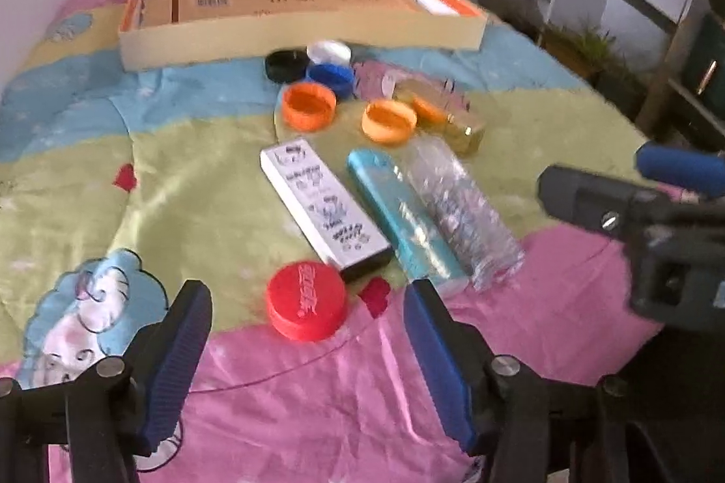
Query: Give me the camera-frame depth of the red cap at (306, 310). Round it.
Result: about 5 inches
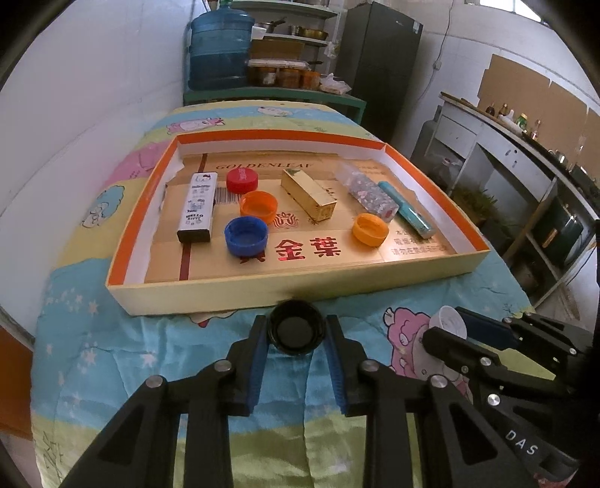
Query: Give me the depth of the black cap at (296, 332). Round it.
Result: about 5 inches
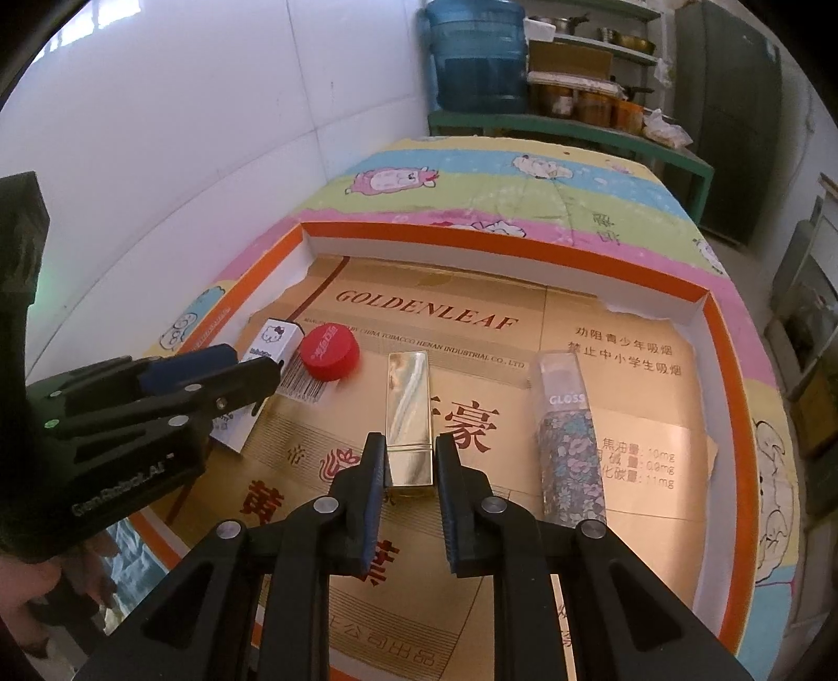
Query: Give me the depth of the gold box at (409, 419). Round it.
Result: about 5 inches
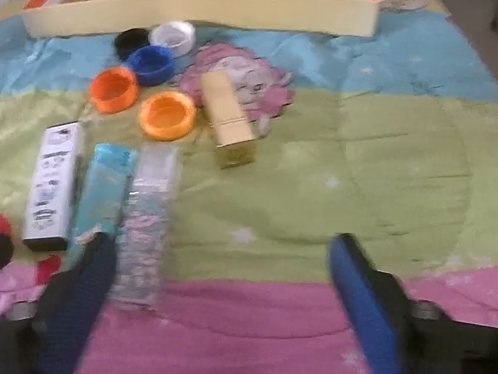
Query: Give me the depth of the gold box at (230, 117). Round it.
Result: about 7 inches
